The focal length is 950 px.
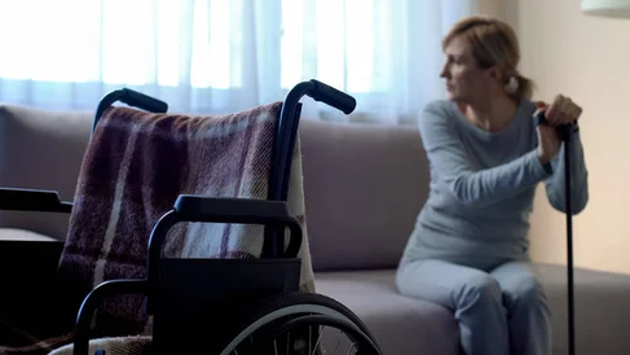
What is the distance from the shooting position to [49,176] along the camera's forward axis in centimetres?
225

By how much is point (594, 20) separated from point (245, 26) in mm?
1217

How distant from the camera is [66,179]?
2265 mm

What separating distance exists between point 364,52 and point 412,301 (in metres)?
1.19

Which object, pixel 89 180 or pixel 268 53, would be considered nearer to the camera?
pixel 89 180

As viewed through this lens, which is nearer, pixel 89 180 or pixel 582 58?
pixel 89 180

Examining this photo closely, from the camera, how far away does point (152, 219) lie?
161cm

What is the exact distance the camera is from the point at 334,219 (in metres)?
2.56

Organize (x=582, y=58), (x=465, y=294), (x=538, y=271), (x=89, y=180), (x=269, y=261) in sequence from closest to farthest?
(x=269, y=261), (x=89, y=180), (x=465, y=294), (x=538, y=271), (x=582, y=58)

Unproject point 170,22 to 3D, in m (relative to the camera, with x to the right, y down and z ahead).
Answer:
(-0.41, -0.44, 2.67)

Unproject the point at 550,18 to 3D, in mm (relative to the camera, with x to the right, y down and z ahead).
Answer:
(834, -561, 3321)

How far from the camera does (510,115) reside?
2.32 m

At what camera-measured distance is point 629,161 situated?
304 centimetres

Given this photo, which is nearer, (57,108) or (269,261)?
(269,261)

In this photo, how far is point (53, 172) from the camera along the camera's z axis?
88.8 inches

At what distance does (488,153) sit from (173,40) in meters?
0.96

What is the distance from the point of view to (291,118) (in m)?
1.39

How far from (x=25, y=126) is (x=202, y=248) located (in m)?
0.97

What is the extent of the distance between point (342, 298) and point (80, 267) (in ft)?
2.07

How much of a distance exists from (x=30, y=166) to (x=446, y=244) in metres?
1.00

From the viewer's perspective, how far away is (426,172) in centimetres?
276

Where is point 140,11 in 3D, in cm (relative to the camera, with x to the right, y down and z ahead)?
(-48, -46, 262)

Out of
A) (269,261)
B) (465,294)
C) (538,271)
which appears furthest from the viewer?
(538,271)
